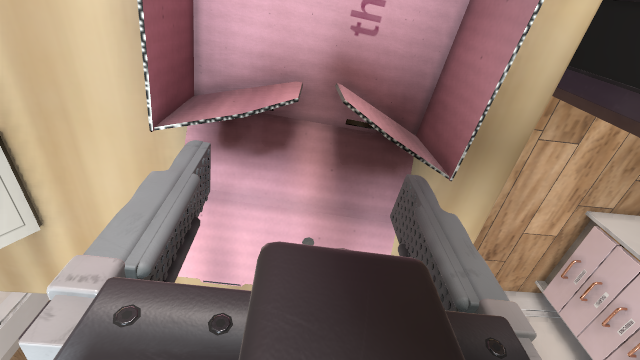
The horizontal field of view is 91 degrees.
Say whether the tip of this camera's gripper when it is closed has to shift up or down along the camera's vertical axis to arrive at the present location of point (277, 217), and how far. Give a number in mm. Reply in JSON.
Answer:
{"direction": "down", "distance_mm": 23}

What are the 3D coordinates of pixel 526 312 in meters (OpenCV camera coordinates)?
(0.980, 0.629, 1.489)

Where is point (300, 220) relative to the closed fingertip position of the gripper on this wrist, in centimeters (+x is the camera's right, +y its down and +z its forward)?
(-0.6, 2.5, 4.2)

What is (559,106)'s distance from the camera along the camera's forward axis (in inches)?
41.88

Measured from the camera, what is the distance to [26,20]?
0.165 meters

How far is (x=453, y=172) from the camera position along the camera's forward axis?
6.33 inches

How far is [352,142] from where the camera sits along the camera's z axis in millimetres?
202

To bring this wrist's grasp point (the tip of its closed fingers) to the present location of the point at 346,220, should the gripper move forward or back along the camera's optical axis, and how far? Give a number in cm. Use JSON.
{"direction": "forward", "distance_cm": 4.6}

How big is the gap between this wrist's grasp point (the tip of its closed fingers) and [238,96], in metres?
0.061

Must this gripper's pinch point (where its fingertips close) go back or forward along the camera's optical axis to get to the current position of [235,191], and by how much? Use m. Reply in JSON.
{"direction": "forward", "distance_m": 0.036}

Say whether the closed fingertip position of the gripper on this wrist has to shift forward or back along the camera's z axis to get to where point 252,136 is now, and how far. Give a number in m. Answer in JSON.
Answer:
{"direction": "forward", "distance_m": 0.036}

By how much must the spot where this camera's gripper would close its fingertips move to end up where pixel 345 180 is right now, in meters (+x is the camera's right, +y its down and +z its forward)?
(0.023, -0.001, 0.044)

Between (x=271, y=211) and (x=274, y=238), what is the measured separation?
0.017 metres

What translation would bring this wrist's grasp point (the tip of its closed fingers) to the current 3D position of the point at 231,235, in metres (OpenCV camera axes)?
(-0.049, 0.033, 0.037)

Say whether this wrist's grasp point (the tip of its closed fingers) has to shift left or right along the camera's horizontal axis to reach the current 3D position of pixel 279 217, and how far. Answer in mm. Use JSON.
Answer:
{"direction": "left", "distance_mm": 19}

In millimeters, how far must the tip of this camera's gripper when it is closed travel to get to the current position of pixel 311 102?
58

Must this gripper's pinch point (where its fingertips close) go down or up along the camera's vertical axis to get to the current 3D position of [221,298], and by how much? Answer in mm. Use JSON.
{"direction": "down", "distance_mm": 25}

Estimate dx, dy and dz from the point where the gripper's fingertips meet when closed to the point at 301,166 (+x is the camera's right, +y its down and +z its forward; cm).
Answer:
(-0.6, -1.0, 4.0)

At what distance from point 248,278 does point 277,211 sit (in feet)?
0.150

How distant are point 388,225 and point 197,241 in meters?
0.122
